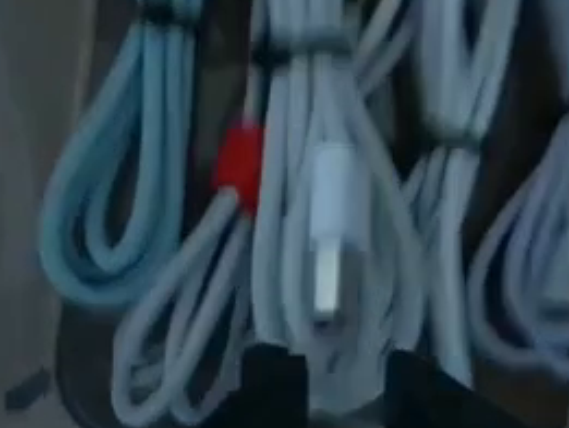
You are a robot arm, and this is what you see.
I'd like to know the distance between the surface at x=88, y=129 and the surface at x=168, y=112.
It comes to 1.7 centimetres.

How far back from the lens is the surface at x=168, y=112?
Roughly 15.1 centimetres.

Less than 6.6 centimetres from the camera: is that where the surface at x=476, y=88 is?
no

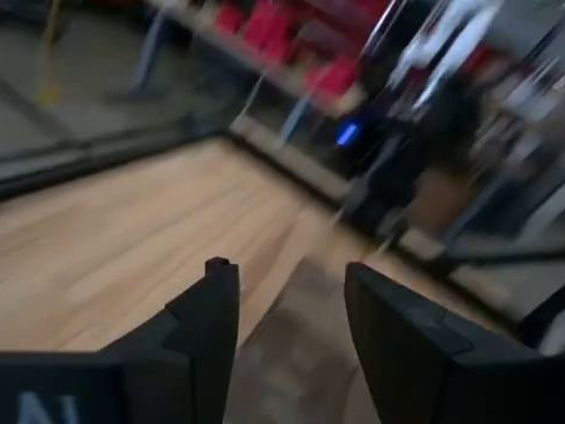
I'd like to know the distance between the surface at x=403, y=318 and the surface at x=351, y=83.
It comes to 240.2 centimetres.

How far back from the lens is the surface at x=112, y=101?
Roughly 283.0 centimetres.

Less than 5 centimetres from the camera: is that where the surface at x=403, y=318 is?
no

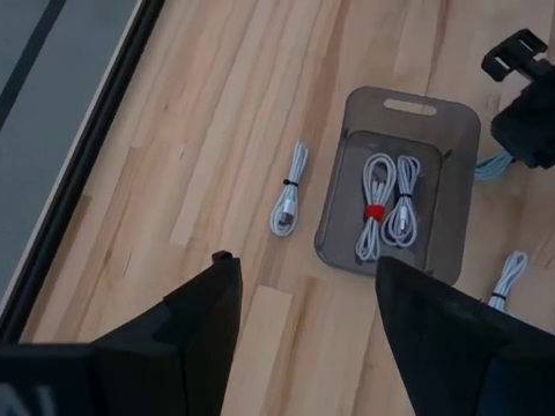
I'd like to know the distance between the surface at x=1, y=264 and the surface at x=370, y=311.
It comes to 153.5 centimetres.

How far back from the lens is the surface at x=57, y=64?
Roughly 164.8 centimetres.

Less than 20 centimetres from the camera: is that where the surface at x=249, y=83 is?
no

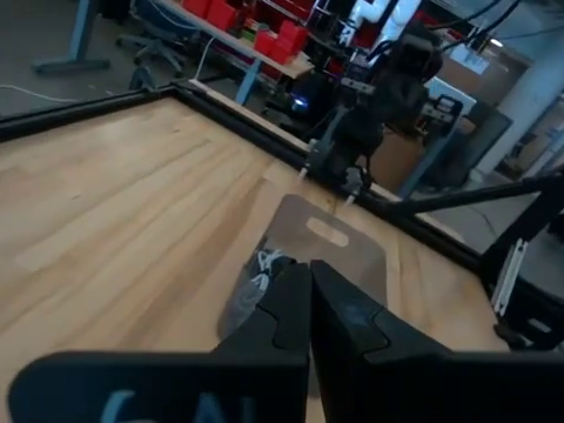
I'd like to know the distance between the surface at x=183, y=51 and the surface at x=508, y=195.
It comes to 377.0 centimetres.

How far back from the lens is the surface at x=206, y=306?
Roughly 37.4 centimetres.

Less than 300 centimetres from the camera: is that where the surface at x=516, y=26 is?
no

